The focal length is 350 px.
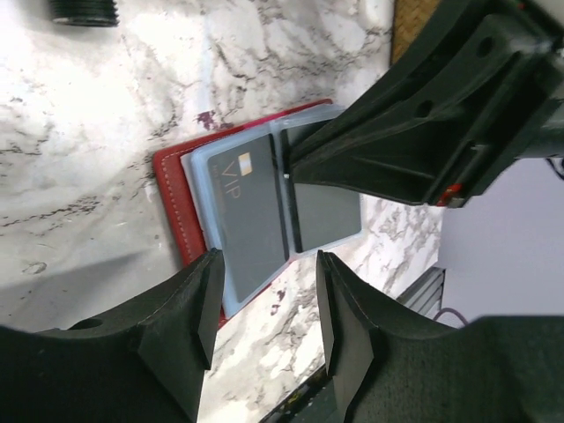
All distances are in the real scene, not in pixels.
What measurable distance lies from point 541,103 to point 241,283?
0.163 meters

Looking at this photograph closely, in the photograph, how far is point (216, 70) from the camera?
0.570 feet

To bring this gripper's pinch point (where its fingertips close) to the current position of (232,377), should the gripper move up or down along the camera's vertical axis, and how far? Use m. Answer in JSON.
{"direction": "down", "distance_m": 0.085}

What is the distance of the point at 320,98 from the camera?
0.255 metres

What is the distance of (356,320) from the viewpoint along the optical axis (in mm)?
76

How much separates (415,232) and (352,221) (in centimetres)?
29.9

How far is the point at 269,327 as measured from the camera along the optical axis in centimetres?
24.5

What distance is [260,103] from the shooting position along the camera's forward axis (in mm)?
204

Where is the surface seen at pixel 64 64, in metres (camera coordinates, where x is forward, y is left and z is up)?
(0.120, 0.077, 0.053)

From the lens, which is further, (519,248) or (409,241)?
(519,248)

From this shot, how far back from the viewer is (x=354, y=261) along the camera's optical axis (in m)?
0.350

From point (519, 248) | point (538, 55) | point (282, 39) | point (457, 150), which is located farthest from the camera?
point (519, 248)

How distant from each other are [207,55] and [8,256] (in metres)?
0.120

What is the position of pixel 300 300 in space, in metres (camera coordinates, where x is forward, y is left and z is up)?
(0.274, -0.012, -0.067)

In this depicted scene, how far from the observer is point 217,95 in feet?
0.579

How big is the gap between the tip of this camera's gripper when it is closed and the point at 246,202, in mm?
50

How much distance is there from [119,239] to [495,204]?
0.670 m

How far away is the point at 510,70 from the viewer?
13.4cm

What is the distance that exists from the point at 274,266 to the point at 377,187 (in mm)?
80

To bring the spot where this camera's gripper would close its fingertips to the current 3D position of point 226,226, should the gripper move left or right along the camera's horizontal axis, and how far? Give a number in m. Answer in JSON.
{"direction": "left", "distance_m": 0.024}

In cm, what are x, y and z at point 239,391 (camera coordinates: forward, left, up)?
(22.8, 3.0, -11.7)

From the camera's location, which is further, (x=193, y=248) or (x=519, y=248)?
(x=519, y=248)

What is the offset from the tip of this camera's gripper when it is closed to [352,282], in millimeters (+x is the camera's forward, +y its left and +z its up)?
(-44, -27, -1)

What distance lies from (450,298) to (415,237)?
0.888 ft

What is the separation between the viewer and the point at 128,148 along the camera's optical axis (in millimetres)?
143

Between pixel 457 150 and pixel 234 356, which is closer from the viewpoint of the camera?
pixel 457 150

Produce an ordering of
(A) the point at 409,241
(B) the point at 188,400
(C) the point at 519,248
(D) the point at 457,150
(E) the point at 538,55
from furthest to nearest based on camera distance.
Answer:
(C) the point at 519,248 → (A) the point at 409,241 → (D) the point at 457,150 → (E) the point at 538,55 → (B) the point at 188,400
